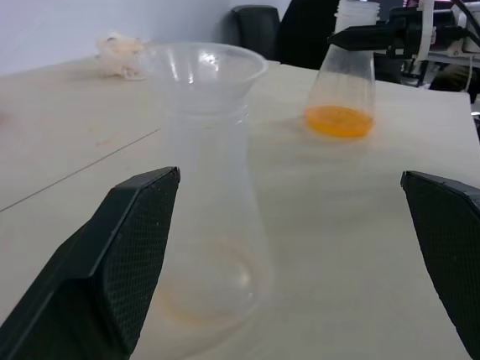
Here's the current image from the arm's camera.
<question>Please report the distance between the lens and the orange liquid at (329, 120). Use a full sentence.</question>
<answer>The z-distance from the camera to the orange liquid at (329, 120) is 43.3 centimeters.</answer>
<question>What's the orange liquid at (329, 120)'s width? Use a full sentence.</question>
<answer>A grasp on the orange liquid at (329, 120) requires a jaw opening of about 3.9 centimeters.</answer>
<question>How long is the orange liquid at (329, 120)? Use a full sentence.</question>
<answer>Lengthwise, the orange liquid at (329, 120) comes in at around 8.9 centimeters.</answer>
